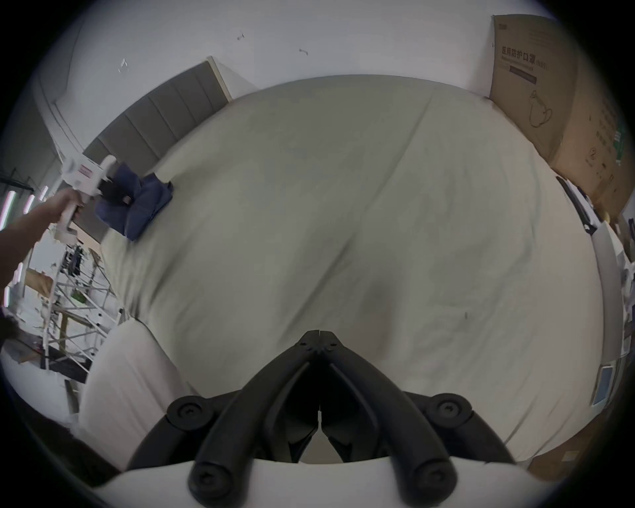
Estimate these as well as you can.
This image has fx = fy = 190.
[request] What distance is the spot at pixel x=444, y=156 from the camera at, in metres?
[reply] 0.222 metres.
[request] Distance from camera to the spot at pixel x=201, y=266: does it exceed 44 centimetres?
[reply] Nope.
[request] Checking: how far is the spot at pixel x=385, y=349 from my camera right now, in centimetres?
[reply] 13.7 centimetres.
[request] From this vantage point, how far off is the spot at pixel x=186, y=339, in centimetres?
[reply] 17.5 centimetres.
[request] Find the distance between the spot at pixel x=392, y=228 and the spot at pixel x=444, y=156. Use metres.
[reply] 0.177 metres.
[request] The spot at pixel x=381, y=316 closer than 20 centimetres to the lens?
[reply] Yep.
